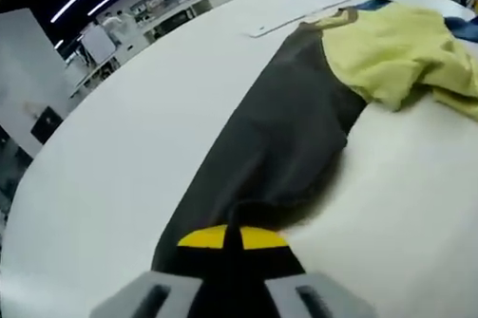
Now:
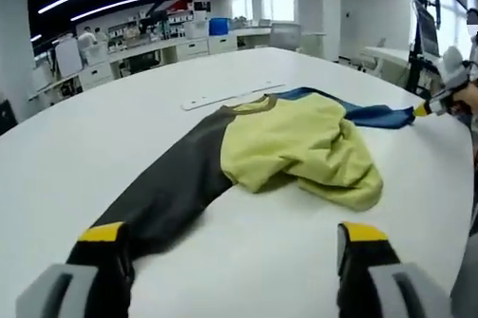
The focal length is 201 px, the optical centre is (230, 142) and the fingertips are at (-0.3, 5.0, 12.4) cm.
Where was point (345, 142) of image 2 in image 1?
[457, 49]
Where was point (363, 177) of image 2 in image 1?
out of view
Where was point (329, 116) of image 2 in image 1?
[429, 18]
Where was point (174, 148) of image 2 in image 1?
[265, 74]
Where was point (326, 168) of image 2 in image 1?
[464, 72]
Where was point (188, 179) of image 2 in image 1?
[308, 104]
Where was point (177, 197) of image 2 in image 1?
[303, 131]
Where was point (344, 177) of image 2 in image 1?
[476, 85]
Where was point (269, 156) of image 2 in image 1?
[400, 60]
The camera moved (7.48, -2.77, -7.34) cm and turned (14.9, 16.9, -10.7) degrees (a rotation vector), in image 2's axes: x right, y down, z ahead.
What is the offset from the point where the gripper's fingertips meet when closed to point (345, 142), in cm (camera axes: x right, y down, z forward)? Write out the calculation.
Match in image 1: (457, 49)
Lens distortion: too large to triangulate
Depth by eye: about 25.5 cm
Right of the camera: about 16.6 cm
Down from the camera: about 0.0 cm
Offset = (right, down, depth) - fingertips = (16.6, 0.0, 25.5) - (-0.3, 5.0, 12.4) = (16.9, -5.0, 13.1) cm
Between the fingers? no
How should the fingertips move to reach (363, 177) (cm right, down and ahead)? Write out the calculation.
Match in image 1: out of view, so can't triangulate
Depth by eye: about 21.1 cm
Right of the camera: about 16.9 cm
Down from the camera: about 4.5 cm
Offset = (right, down, depth) - fingertips = (16.9, 4.5, 21.1) - (-0.3, 5.0, 12.4) = (17.2, -0.5, 8.7) cm
Between the fingers? no
